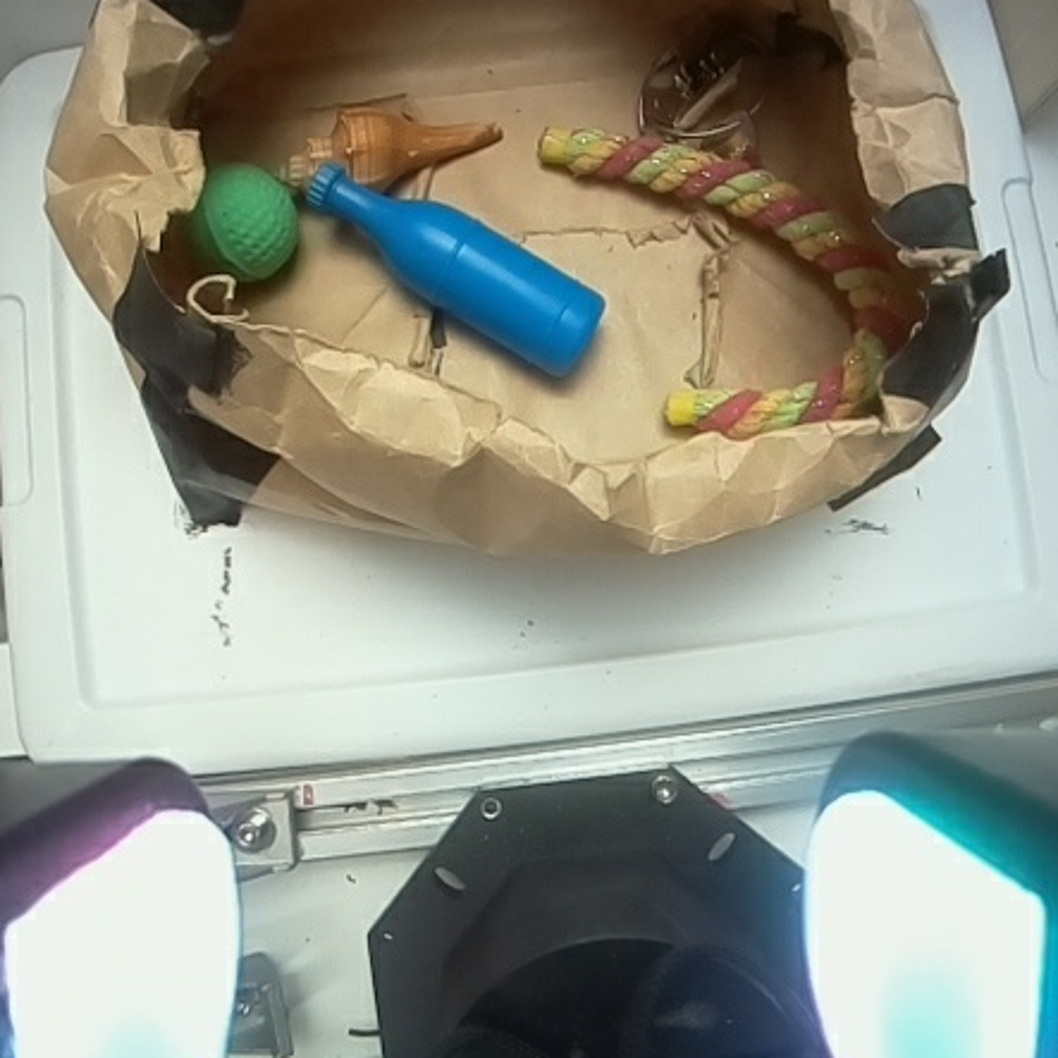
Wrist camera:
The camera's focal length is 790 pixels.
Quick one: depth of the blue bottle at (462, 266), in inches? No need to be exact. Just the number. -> 11
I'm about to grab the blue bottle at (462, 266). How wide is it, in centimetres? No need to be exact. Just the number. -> 3
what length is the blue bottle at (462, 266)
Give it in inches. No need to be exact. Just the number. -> 4
